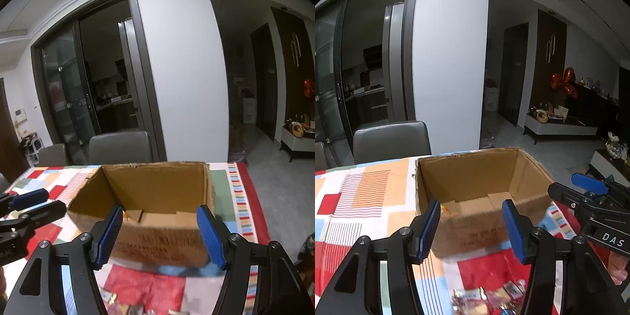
> What's the camera depth reading for the open cardboard box at pixel [473, 174]?
About 1.1 ft
> Give the depth of the surface at [546, 111] relative to the camera.
About 6.9 ft
> From where this photo was taken, how far away is the patterned tablecloth at pixel [352, 206]?
About 1.0 ft
> Checking: how far is the surface at [378, 90] from my camera right now?
About 7.7 ft
> Let me know the depth of the surface at [535, 152].
About 6.6 ft
